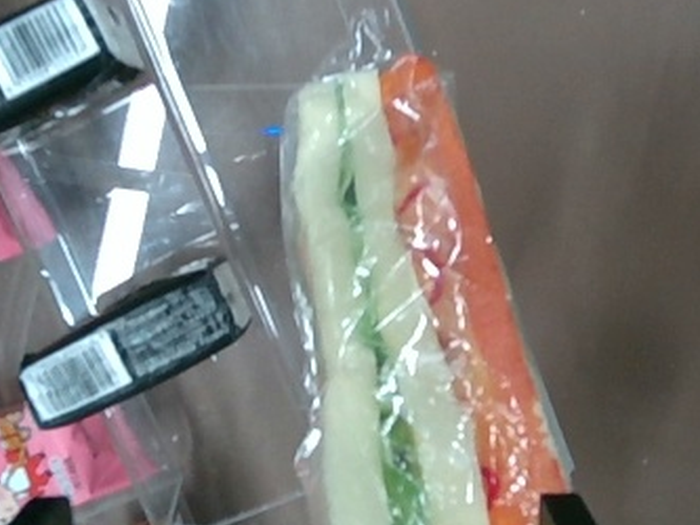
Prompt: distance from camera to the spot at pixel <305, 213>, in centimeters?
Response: Somewhere near 20.8 cm.

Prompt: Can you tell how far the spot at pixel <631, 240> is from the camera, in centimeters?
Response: I'd estimate 40.8 cm.

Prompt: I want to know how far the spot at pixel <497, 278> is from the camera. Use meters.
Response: 0.194 m or so.

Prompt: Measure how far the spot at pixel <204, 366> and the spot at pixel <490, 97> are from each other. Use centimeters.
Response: The distance is about 19.5 cm.

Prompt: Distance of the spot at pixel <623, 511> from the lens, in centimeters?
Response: I'd say 43.8 cm.

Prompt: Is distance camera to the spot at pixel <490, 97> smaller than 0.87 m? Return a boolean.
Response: true

